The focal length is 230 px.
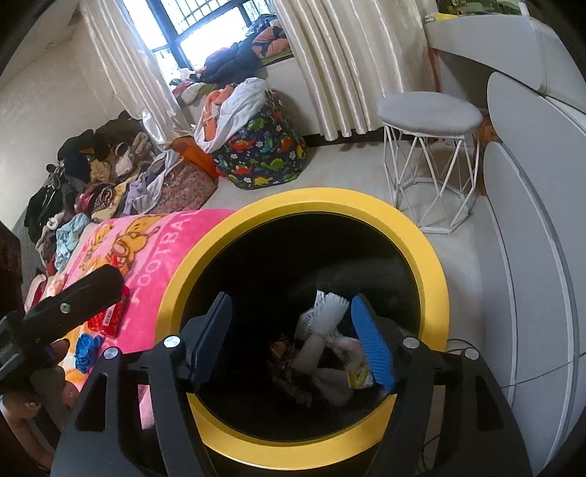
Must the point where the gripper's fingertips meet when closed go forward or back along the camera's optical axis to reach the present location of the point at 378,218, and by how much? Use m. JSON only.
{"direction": "forward", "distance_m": 0.068}

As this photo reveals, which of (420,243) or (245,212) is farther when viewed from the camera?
(245,212)

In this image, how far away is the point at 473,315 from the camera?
495 mm

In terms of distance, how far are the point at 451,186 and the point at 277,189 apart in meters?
0.909

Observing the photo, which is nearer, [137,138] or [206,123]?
[206,123]

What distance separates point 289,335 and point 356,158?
1.110 meters

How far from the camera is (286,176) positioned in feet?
4.052

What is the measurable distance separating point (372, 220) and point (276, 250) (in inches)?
5.22

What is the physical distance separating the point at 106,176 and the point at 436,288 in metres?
1.948

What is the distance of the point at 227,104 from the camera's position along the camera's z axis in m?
0.912

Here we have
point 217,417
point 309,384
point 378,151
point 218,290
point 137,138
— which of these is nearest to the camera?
point 217,417

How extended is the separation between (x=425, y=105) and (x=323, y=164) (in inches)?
30.84

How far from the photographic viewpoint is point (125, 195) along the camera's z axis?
52.85 inches

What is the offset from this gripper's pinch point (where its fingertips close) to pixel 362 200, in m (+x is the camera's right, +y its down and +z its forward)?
(0.069, -0.077, 0.086)

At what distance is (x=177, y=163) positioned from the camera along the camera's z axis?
131.8 centimetres

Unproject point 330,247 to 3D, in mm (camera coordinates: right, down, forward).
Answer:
(48, 8, 275)

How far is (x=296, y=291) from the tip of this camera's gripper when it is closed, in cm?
22.2

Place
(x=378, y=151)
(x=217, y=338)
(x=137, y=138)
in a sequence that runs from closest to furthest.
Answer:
(x=217, y=338), (x=378, y=151), (x=137, y=138)

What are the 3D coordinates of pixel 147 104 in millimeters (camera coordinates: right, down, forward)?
(-1116, -1052, 1230)

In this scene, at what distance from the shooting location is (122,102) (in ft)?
4.094

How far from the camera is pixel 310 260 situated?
303 millimetres

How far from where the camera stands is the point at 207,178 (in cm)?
152.1

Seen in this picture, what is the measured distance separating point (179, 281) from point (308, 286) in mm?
191

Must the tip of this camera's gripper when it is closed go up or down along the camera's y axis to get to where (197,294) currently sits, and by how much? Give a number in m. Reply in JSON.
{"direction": "down", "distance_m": 0.026}

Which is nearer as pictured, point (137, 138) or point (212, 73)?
point (212, 73)

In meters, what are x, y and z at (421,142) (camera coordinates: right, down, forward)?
(0.341, -0.259, 0.482)

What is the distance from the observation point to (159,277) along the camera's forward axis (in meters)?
0.298
